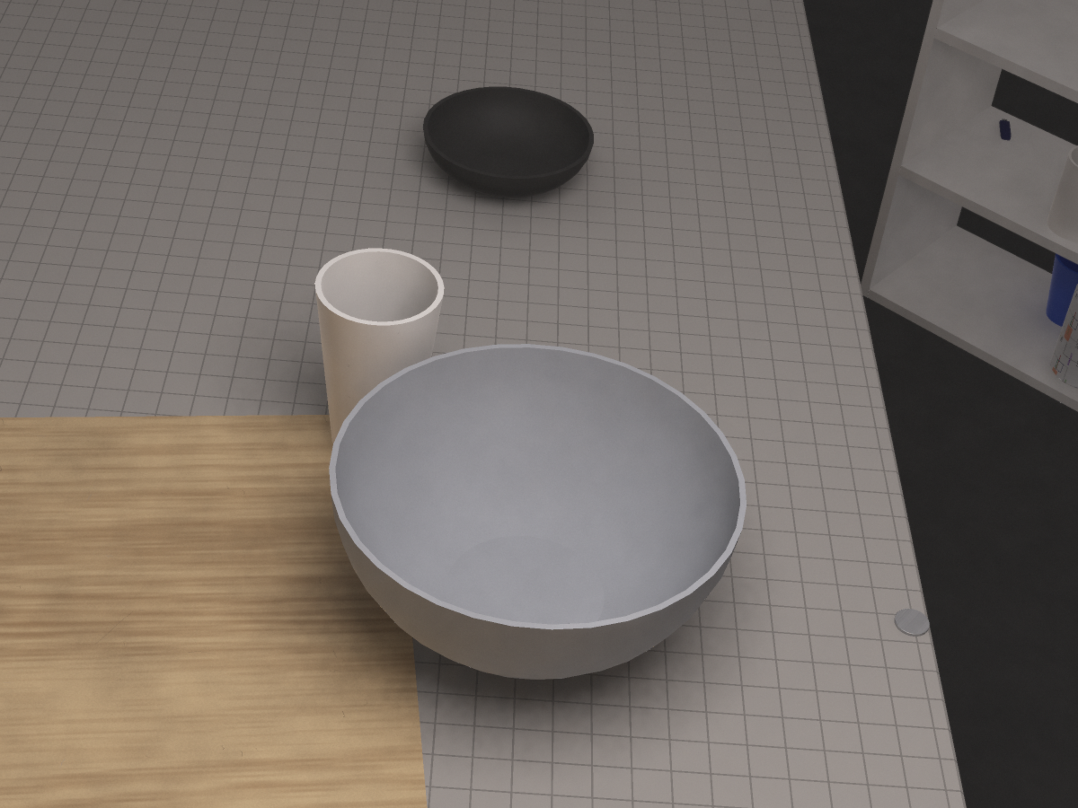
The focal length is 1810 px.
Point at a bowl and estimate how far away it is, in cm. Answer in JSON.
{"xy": [508, 140], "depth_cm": 123.9}
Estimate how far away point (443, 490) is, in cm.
94.3
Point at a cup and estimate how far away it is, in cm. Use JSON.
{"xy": [367, 343], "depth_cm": 91.9}
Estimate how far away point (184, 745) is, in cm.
82.8
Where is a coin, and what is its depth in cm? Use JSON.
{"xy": [912, 622], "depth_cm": 92.7}
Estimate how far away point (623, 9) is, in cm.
140.9
